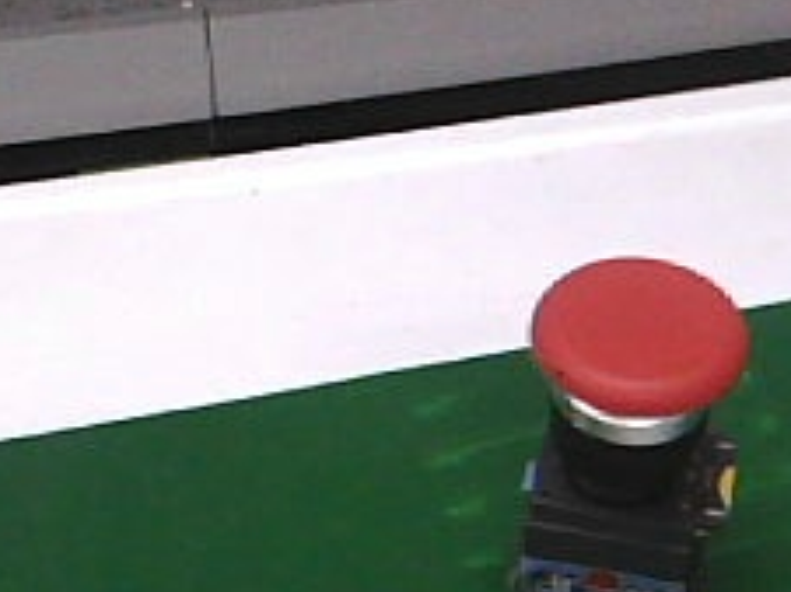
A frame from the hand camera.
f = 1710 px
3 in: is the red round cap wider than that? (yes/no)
no

